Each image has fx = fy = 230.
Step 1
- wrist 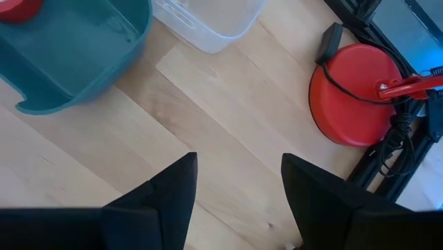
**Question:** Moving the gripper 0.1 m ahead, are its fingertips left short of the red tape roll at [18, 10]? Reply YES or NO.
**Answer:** YES

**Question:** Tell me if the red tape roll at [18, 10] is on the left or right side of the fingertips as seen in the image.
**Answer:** left

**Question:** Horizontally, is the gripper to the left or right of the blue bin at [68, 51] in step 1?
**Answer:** right

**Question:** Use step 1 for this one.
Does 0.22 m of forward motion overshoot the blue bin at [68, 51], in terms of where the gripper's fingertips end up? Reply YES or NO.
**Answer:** YES

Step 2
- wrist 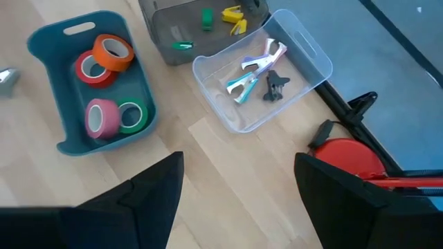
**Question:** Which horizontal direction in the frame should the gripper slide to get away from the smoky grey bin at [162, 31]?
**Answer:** right

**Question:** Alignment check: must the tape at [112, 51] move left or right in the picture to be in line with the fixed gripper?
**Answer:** right

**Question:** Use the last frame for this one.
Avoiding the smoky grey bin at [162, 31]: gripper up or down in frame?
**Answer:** down

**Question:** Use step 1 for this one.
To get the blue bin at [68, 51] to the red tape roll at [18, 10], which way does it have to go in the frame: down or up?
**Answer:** up

